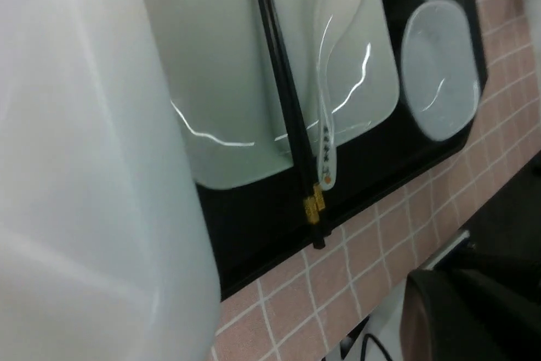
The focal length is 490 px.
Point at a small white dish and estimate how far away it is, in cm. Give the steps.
Position in the image: (439, 71)
Edges: (426, 2), (450, 136)
Span in pixels = √((450 − 426)² + (136 − 2)²) = 136 px
Actual span ≈ 12.7 cm
Distance from the camera = focal length × actual span ÷ span in pixels = 490 × 12.7 ÷ 136 = 45.8 cm
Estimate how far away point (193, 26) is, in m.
0.293
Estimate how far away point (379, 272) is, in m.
0.439
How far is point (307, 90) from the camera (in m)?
0.361
